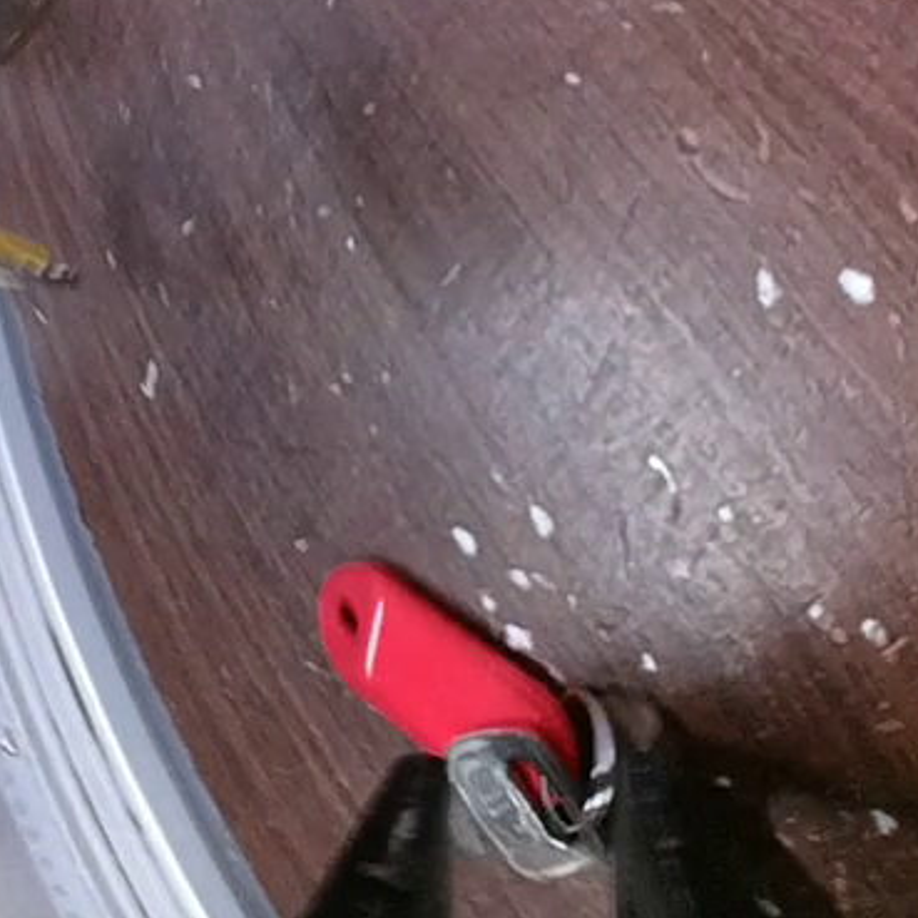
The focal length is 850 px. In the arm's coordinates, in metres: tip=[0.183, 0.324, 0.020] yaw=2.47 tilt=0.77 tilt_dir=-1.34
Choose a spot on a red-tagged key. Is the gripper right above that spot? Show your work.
Red-tagged key: pixel (426, 672)
Going straight down, the gripper lands at: (557, 774)
Error right in the image ≈ -0.022 m
Error up in the image ≈ 0.009 m
Image right, in the arm's axes = (cos(yaw), sin(yaw)) = (cos(2.47), sin(2.47)) = (-0.783, 0.622)
Image up, in the arm's axes = (-sin(yaw), cos(yaw)) = (-0.622, -0.783)
Move = error right · image right + error up · image up = -0.022 · (-0.783, 0.622) + 0.009 · (-0.622, -0.783) = (0.012, -0.021) m
Goal = tip + move = (0.183, 0.324) + (0.012, -0.021) = (0.195, 0.303) m
Distance to move = √(0.012² + (-0.021)²) = 0.024 m
Lined up (within 0.02 m)? 0.024 ≥ 0.02, so no
